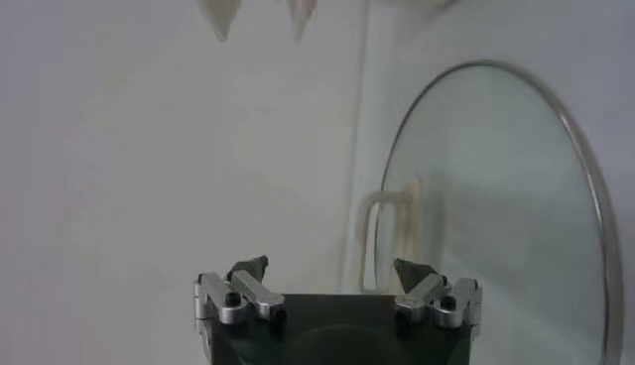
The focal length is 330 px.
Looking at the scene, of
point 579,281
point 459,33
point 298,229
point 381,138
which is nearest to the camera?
point 579,281

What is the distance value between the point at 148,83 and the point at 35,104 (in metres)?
0.160

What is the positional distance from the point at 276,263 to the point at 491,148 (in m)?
0.438

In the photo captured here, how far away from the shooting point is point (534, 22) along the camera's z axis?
17.6 cm

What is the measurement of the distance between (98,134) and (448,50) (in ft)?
1.650

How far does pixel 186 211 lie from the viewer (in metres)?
0.535

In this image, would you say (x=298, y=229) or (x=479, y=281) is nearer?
(x=479, y=281)

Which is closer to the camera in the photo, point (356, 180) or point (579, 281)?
point (579, 281)

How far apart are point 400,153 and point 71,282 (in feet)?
1.830

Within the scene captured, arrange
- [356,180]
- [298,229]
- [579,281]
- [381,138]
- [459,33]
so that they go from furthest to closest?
[298,229]
[356,180]
[381,138]
[459,33]
[579,281]

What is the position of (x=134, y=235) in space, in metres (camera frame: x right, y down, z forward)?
(-0.302, 0.084, 0.530)

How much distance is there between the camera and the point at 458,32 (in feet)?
0.821

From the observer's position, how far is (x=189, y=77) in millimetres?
503

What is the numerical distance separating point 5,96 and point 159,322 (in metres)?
0.415

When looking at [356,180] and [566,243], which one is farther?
[356,180]

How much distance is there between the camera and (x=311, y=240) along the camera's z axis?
569 mm

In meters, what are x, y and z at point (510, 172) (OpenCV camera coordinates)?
(0.110, -0.007, 0.186)

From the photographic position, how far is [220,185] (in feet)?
1.758

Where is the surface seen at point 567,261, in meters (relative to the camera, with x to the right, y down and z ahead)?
(0.113, 0.035, 0.147)

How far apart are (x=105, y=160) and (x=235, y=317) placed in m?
0.480

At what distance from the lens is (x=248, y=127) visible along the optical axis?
527 millimetres

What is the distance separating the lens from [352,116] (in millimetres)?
544

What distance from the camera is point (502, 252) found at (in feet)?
0.613
